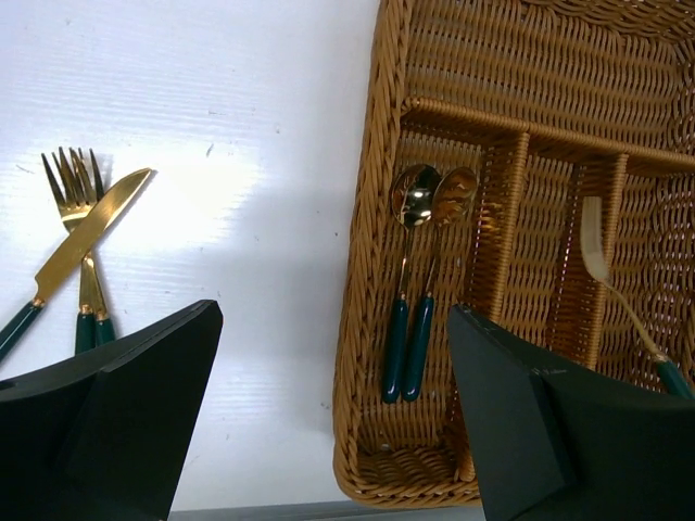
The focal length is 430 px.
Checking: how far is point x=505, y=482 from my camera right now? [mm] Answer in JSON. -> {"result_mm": 96}
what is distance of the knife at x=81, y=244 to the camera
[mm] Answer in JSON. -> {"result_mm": 282}
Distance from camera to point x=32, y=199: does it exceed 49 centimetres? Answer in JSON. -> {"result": false}
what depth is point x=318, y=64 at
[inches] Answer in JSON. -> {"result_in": 12.1}
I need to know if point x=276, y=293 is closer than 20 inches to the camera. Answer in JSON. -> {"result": true}
